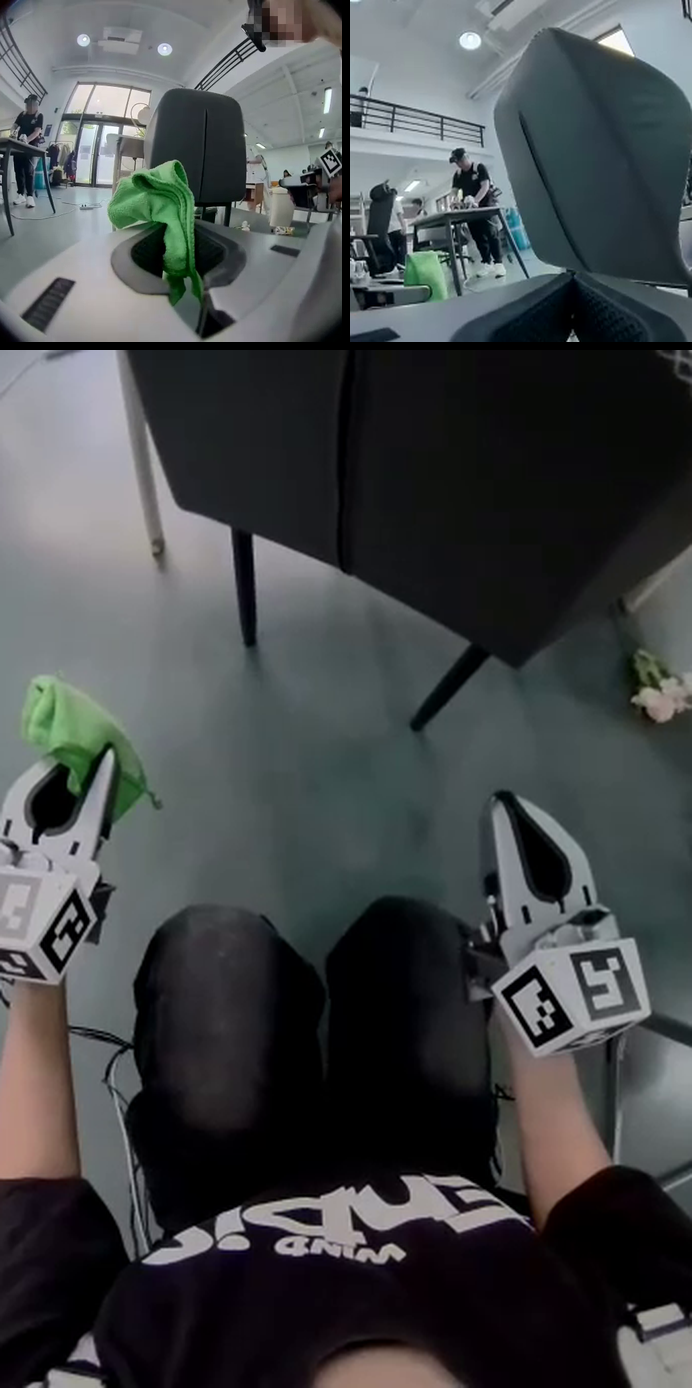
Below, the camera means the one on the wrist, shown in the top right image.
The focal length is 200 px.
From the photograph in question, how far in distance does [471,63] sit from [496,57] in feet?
3.016

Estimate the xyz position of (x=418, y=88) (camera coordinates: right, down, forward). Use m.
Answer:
(-2.876, -2.221, 5.232)

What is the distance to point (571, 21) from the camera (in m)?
4.016

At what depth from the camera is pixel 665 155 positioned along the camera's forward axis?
0.185 metres

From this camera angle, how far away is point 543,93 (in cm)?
29.8

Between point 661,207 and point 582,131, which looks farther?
point 582,131

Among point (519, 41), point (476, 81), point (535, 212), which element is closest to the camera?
point (535, 212)

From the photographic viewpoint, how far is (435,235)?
8.130 ft

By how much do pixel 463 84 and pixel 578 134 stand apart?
6.892 m

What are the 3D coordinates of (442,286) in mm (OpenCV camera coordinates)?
(-151, 205, 335)

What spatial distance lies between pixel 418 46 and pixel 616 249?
692.7cm

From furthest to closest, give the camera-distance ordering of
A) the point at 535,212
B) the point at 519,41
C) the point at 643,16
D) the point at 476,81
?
the point at 476,81
the point at 519,41
the point at 643,16
the point at 535,212

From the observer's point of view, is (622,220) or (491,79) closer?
(622,220)

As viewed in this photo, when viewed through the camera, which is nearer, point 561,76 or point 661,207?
point 661,207

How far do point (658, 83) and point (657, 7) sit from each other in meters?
5.094

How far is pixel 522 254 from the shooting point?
10.563 ft

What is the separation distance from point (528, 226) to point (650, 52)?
443.4 centimetres

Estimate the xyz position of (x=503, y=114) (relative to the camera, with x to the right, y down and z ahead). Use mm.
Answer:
(-39, -122, 433)

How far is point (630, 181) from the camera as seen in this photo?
0.200 meters

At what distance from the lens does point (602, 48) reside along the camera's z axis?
225 mm

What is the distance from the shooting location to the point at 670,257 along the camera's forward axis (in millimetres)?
168

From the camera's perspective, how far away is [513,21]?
172.59 inches

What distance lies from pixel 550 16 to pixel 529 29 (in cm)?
72.4
